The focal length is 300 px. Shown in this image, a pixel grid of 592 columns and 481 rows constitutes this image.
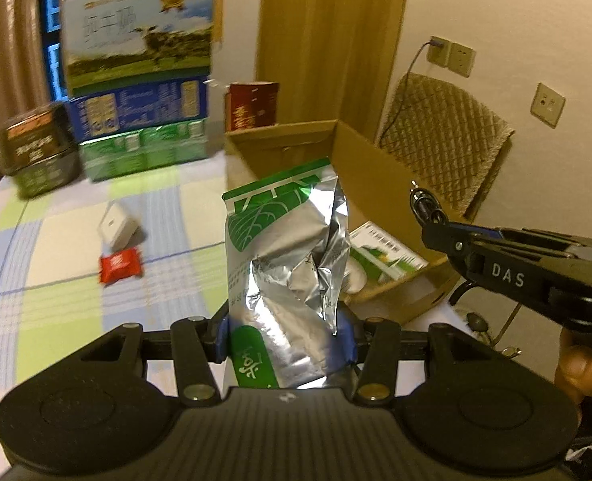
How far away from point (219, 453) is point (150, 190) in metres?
0.55

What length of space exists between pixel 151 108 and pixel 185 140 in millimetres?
98

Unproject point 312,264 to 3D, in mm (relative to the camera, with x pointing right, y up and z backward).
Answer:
(8, -11, -141)

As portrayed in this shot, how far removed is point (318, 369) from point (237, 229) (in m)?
0.08

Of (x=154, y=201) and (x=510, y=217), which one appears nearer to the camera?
(x=154, y=201)

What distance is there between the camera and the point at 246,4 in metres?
0.64

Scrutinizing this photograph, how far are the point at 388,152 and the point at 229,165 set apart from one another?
667 millimetres

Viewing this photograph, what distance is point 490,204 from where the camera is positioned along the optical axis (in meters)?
0.73

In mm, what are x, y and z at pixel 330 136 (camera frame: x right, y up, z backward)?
(62, 187, -519)

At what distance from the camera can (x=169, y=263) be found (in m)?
0.40

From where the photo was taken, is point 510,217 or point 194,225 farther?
point 510,217

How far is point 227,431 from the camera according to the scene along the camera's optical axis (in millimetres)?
49

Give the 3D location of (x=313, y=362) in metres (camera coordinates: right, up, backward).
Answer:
(0.007, -0.049, -0.112)

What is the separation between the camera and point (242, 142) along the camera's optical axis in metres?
0.45

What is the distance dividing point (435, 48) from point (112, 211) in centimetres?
94.4

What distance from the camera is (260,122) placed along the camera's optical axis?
0.57 metres

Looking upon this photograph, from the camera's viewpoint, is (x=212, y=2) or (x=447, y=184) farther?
(x=447, y=184)

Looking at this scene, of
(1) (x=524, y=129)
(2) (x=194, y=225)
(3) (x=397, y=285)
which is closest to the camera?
(3) (x=397, y=285)

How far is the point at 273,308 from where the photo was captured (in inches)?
4.78

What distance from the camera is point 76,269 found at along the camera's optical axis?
363 mm

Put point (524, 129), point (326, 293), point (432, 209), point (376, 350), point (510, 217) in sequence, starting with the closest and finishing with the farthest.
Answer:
point (376, 350)
point (326, 293)
point (432, 209)
point (524, 129)
point (510, 217)

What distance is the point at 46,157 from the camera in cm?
41.5
